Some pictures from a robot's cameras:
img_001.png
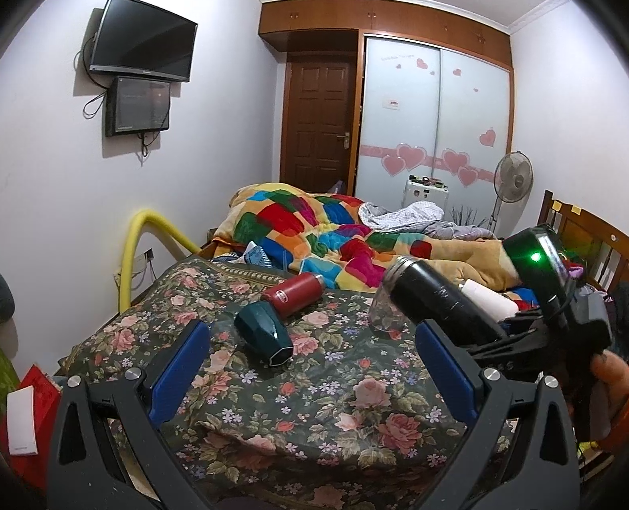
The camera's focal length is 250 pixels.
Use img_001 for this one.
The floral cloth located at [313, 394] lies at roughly 0.3 m from the camera.
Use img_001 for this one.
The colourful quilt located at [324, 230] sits 1.1 m from the camera.
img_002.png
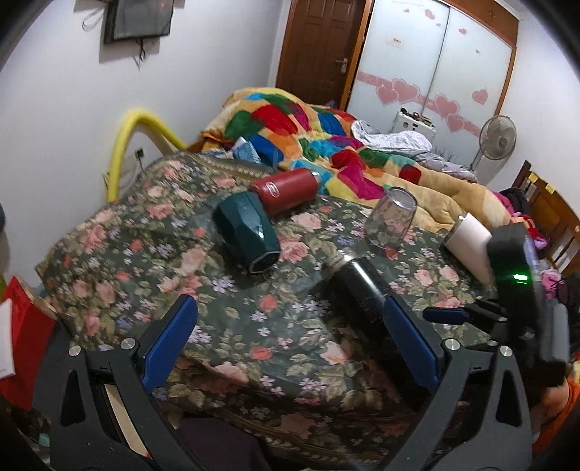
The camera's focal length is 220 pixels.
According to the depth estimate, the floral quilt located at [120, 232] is 0.3 m from the camera.
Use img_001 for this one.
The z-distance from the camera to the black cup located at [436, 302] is 0.2 m.
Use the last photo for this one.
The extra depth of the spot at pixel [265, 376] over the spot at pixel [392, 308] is 0.1 m.
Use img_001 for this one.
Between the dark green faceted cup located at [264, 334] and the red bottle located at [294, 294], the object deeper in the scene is the red bottle.
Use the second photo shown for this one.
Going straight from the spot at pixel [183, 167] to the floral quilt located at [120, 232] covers 0.3 m.
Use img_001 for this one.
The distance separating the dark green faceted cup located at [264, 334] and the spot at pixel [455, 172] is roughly 2.3 m.
